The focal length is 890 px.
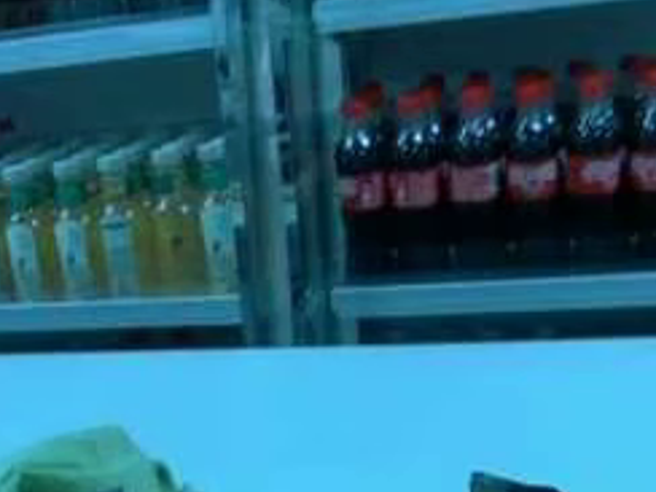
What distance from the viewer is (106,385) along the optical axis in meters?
0.658

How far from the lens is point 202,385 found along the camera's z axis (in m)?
0.644

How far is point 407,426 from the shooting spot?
1.821ft

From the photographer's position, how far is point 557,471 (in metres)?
0.487

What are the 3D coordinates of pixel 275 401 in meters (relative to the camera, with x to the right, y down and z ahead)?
(-0.037, 0.107, 0.607)

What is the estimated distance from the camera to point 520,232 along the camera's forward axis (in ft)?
3.062

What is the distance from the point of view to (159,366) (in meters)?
0.688

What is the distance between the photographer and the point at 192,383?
2.137ft

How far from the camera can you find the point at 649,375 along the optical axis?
1.992ft

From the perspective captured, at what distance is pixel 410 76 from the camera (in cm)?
109.2

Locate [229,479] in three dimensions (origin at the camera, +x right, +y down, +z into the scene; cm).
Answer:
(-5.7, 13.4, 50.2)
